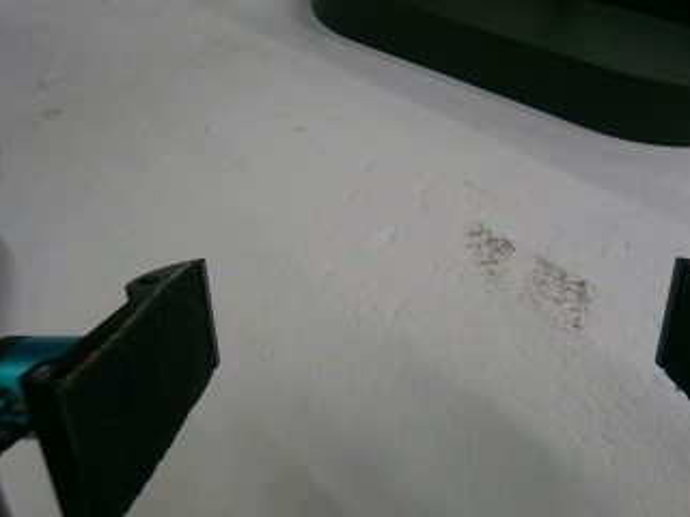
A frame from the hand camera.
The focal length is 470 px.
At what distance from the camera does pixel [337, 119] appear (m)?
0.23 m

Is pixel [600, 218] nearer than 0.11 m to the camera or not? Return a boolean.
false

